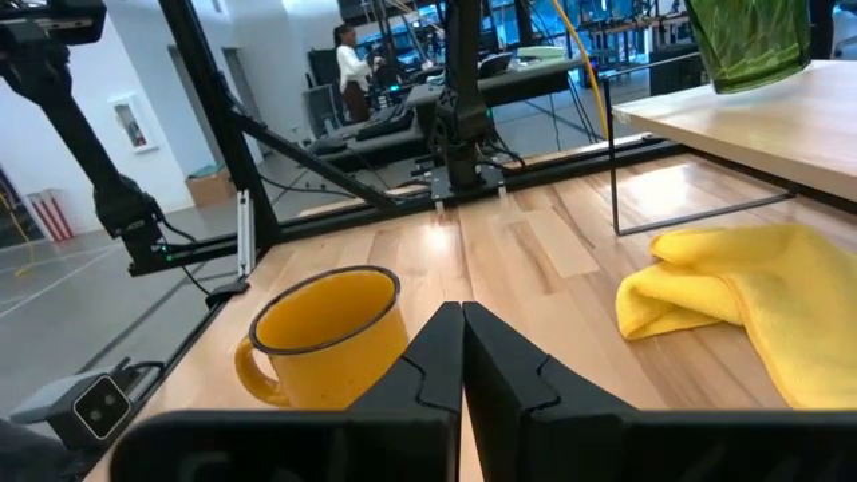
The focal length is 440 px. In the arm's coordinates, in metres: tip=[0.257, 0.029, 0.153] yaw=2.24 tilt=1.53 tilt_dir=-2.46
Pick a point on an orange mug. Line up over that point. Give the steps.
Orange mug: at (326, 366)
Where the gripper would land: below the image
Offset right in the image ≈ -0.098 m
Offset up in the image ≈ 0.128 m
Image right, in the arm's axes = (cos(yaw), sin(yaw)) = (cos(2.24), sin(2.24)) = (-0.620, 0.784)
Image up, in the arm's axes = (-sin(yaw), cos(yaw)) = (-0.784, -0.620)
Move = offset right × image right + offset up × image up = -0.098 × (-0.620, 0.784) + 0.128 × (-0.784, -0.620) = (-0.040, -0.156) m
New position = tip + move = (0.257, 0.029) + (-0.040, -0.156) = (0.217, -0.127) m
Length of the move = √((-0.040)² + (-0.156)²) = 0.161 m
Lined up before moving (within 0.02 m)? 0.161 ≥ 0.02, so no
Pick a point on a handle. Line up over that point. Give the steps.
Handle: at (263, 387)
Where the gripper would land: below the image
Offset right in the image ≈ -0.174 m
Offset up in the image ≈ 0.176 m
Image right, in the arm's axes = (cos(yaw), sin(yaw)) = (cos(2.24), sin(2.24)) = (-0.620, 0.784)
Image up, in the arm's axes = (-sin(yaw), cos(yaw)) = (-0.784, -0.620)
Move = offset right × image right + offset up × image up = -0.174 × (-0.620, 0.784) + 0.176 × (-0.784, -0.620) = (-0.030, -0.246) m
New position = tip + move = (0.257, 0.029) + (-0.030, -0.246) = (0.227, -0.217) m
Length of the move = √((-0.030)² + (-0.246)²) = 0.248 m
Lined up before moving (within 0.02 m)? 0.248 ≥ 0.02, so no
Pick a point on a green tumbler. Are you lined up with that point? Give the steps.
Green tumbler: at (751, 32)
Where the gripper would land: below the image
Offset right in the image ≈ 0.245 m
Offset up in the image ≈ 0.265 m
Image right, in the arm's axes = (cos(yaw), sin(yaw)) = (cos(2.24), sin(2.24)) = (-0.620, 0.784)
Image up, in the arm's axes = (-sin(yaw), cos(yaw)) = (-0.784, -0.620)
Move = offset right × image right + offset up × image up = 0.245 × (-0.620, 0.784) + 0.265 × (-0.784, -0.620) = (-0.360, 0.028) m
New position = tip + move = (0.257, 0.029) + (-0.360, 0.028) = (-0.103, 0.057) m
Length of the move = √((-0.360)² + 0.028²) = 0.361 m
Lined up (within 0.02 m)? 0.361 ≥ 0.02, so no
